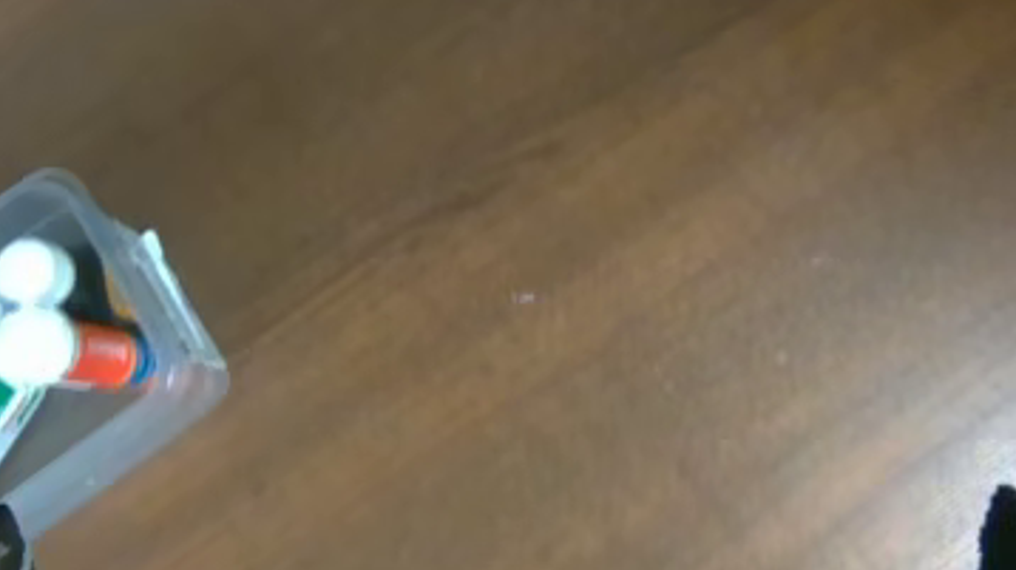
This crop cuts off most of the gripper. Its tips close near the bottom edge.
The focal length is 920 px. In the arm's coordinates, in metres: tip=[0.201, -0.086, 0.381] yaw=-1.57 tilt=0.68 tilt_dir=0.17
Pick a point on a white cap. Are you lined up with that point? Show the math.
White cap: pixel (32, 270)
Spot straight below the gripper: (572, 474)
Offset right in the image ≈ -0.239 m
Offset up in the image ≈ 0.088 m
Image right, in the arm's axes = (cos(yaw), sin(yaw)) = (cos(-1.57), sin(-1.57)) = (0.001, -1.000)
Image up, in the arm's axes = (-sin(yaw), cos(yaw)) = (1.000, 0.001)
Move = offset right · image right + offset up · image up = -0.239 · (0.001, -1.000) + 0.088 · (1.000, 0.001) = (0.088, 0.239) m
New position = tip + move = (0.201, -0.086) + (0.088, 0.239) = (0.289, 0.153) m
Length of the move = √(0.088² + 0.239²) = 0.255 m
Lined up (within 0.02 m)? 0.255 ≥ 0.02, so no
